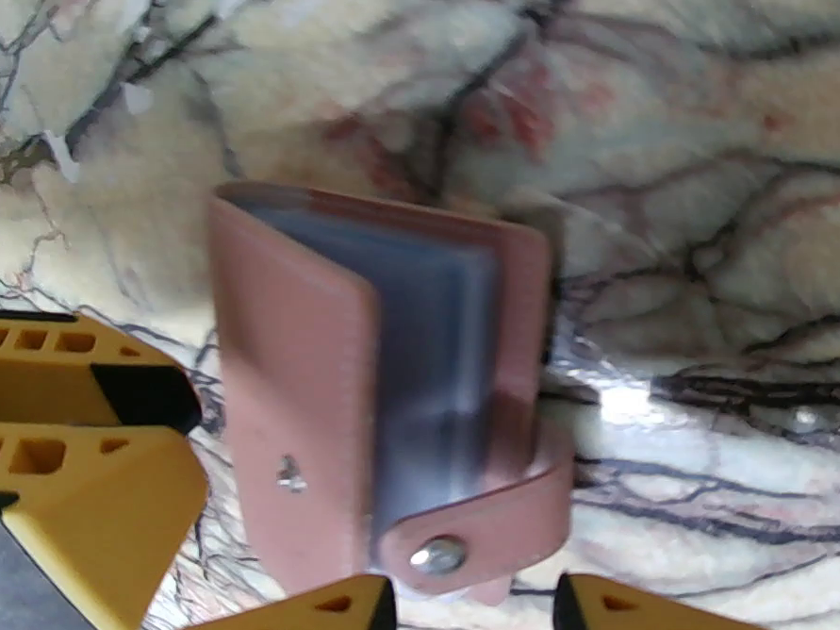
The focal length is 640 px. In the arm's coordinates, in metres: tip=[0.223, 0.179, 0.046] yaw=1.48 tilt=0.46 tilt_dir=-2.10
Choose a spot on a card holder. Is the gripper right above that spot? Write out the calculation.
Card holder: at (433, 431)
Where the gripper would land: (563, 440)
Gap right in the picture ≈ -0.021 m
Gap up in the picture ≈ 0.006 m
Picture right, in the arm's axes = (cos(yaw), sin(yaw)) = (cos(1.48), sin(1.48)) = (0.091, 0.996)
Picture up, in the arm's axes = (-sin(yaw), cos(yaw)) = (-0.996, 0.091)
Move = gap right × picture right + gap up × picture up = -0.021 × (0.091, 0.996) + 0.006 × (-0.996, 0.091) = (-0.008, -0.020) m
Goal = tip + move = (0.223, 0.179) + (-0.008, -0.020) = (0.215, 0.159) m
Length of the move = √((-0.008)² + (-0.020)²) = 0.022 m
Lined up (within 0.02 m)? 0.022 ≥ 0.02, so no
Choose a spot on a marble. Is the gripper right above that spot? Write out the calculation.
Marble: at (789, 32)
Where the gripper would land: (563, 440)
Gap right in the picture ≈ 0.035 m
Gap up in the picture ≈ 0.078 m
Picture right, in the arm's axes = (cos(yaw), sin(yaw)) = (cos(1.48), sin(1.48)) = (0.091, 0.996)
Picture up, in the arm's axes = (-sin(yaw), cos(yaw)) = (-0.996, 0.091)
Move = gap right × picture right + gap up × picture up = 0.035 × (0.091, 0.996) + 0.078 × (-0.996, 0.091) = (-0.075, 0.042) m
Goal = tip + move = (0.223, 0.179) + (-0.075, 0.042) = (0.148, 0.221) m
Length of the move = √((-0.075)² + 0.042²) = 0.086 m
Lined up (within 0.02 m)? 0.086 ≥ 0.02, so no
